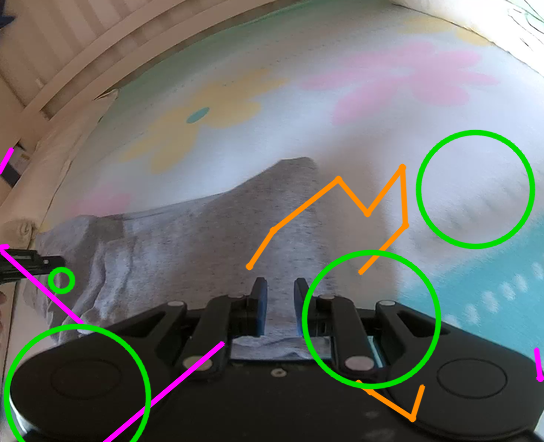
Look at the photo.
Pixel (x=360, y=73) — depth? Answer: approx. 16.1 inches
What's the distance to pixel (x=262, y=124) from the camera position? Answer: approx. 16.6 inches
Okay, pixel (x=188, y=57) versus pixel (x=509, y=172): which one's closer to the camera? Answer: pixel (x=509, y=172)
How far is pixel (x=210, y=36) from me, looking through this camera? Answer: approx. 34.7 inches
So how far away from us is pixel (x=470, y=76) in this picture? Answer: approx. 12.4 inches
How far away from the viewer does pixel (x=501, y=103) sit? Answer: approx. 10.5 inches
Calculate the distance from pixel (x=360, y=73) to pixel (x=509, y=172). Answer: approx. 11.8 inches
